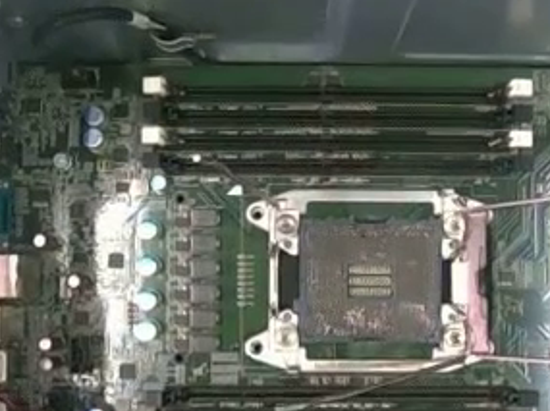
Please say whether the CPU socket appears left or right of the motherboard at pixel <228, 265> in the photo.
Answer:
right
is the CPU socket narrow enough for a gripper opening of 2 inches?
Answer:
nope
